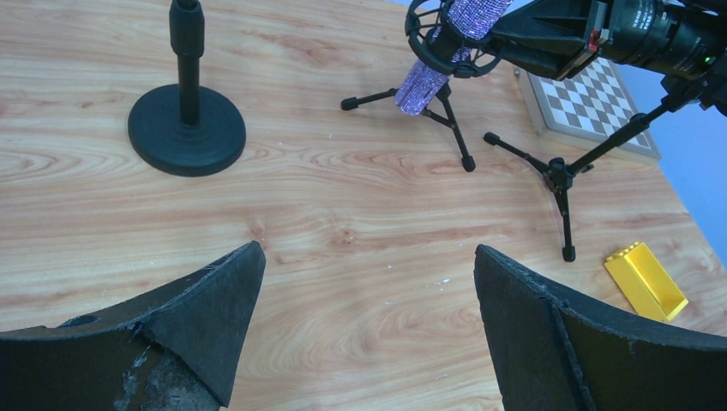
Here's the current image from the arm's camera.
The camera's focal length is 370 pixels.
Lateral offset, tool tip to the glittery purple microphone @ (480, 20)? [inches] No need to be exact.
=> 4 inches right
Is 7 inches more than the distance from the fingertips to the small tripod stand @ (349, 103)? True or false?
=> false
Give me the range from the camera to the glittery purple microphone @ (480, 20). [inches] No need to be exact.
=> 12 inches
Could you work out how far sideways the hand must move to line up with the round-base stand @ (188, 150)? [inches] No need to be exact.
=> 7 inches left
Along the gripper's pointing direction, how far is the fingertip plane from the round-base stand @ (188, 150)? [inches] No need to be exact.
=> 7 inches
